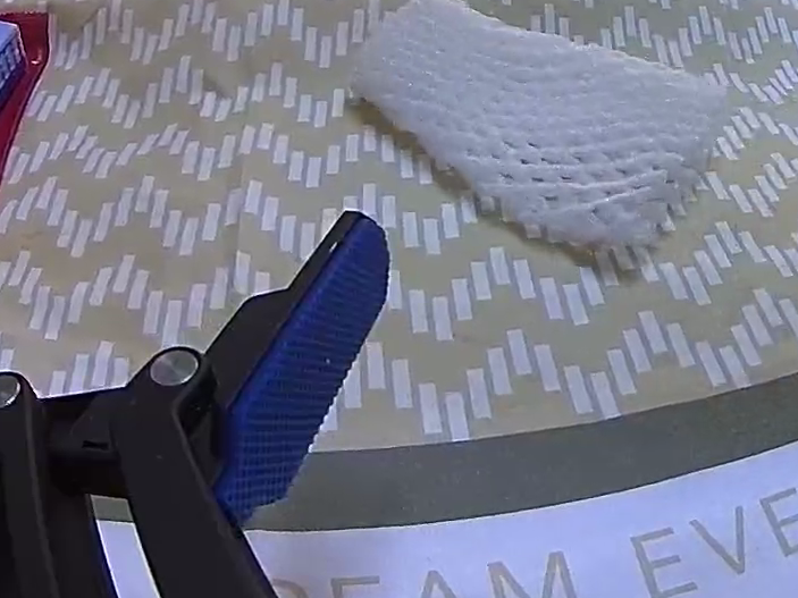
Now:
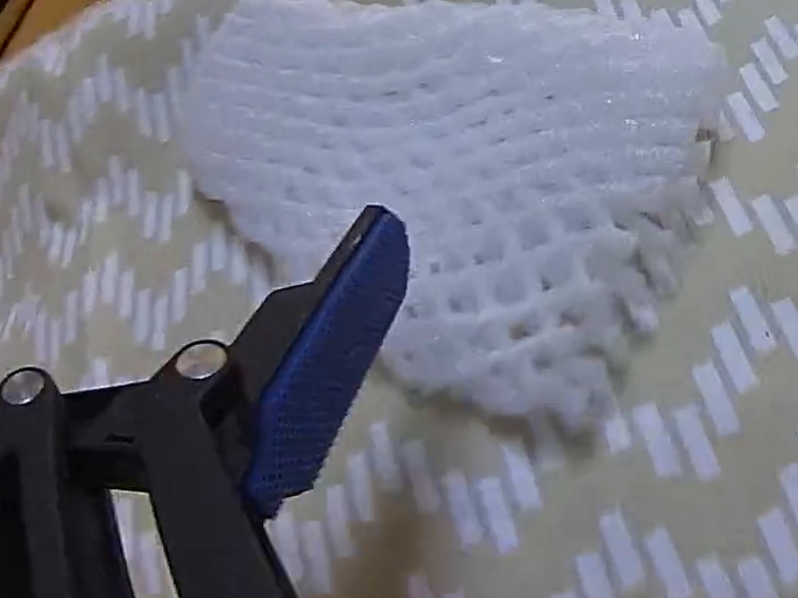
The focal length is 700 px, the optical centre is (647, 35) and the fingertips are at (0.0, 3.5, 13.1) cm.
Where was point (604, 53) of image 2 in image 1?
[665, 79]
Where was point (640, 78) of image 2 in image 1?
[687, 93]
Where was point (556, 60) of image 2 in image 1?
[635, 78]
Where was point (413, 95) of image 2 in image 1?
[533, 82]
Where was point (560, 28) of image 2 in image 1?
[638, 64]
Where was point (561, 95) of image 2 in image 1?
[636, 95]
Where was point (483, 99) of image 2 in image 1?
[579, 92]
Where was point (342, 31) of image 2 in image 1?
[492, 33]
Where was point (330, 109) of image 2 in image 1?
[474, 74]
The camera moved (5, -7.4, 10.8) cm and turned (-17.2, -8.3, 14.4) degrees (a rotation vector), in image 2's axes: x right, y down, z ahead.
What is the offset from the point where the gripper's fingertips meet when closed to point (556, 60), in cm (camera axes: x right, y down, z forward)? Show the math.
In image 1: (635, 78)
Lens distortion: small
With the camera's turn undone = (635, 78) rotated by (17.2, 8.3, -14.4) degrees = (722, -146)
Parallax in y = -146 − 60 = -206 px
Pixels from centre = -146 − 35 = -181 px
Depth = (focal length × move down − pixels from centre × move ahead) ÷ parallax = (700 × (-7.4) − (-181) × 10.8) ÷ (-206) = (-5180 − (-1954.8)) ÷ (-206) = -3225.2 ÷ (-206) = 15.7 cm
Right of the camera = (x − centre x) × depth ÷ focal length = (556 − 647) × 15.7 ÷ 700 = -2.0 cm
Down from the camera = (y − centre y) × depth ÷ focal length = (60 − 35) × 15.7 ÷ 700 = 0.6 cm
Offset = (right, down, depth) − fingertips = (-2.0, 0.6, 15.7) − (0.0, 3.5, 13.1) = (-2.0, -2.9, 2.6) cm
If I closed now, would that point be between the fingertips? no
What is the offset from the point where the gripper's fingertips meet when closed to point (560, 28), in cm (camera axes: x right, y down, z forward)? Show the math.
In image 1: (638, 64)
Lens distortion: small
With the camera's turn undone = (638, 64) rotated by (17.2, 8.3, -14.4) degrees = (722, -161)
Parallax in y = -161 − 28 = -189 px
Pixels from centre = -161 − 35 = -196 px
Depth = (focal length × move down − pixels from centre × move ahead) ÷ parallax = (700 × (-7.4) − (-196) × 10.8) ÷ (-189) = (-5180 − (-2116.8)) ÷ (-189) = -3063.2 ÷ (-189) = 16.2 cm
Right of the camera = (x − centre x) × depth ÷ focal length = (560 − 647) × 16.2 ÷ 700 = -2.0 cm
Down from the camera = (y − centre y) × depth ÷ focal length = (28 − 35) × 16.2 ÷ 700 = -0.2 cm
Offset = (right, down, depth) − fingertips = (-2.0, -0.2, 16.2) − (0.0, 3.5, 13.1) = (-2.0, -3.7, 3.1) cm
If I closed now, would that point be between the fingertips? no
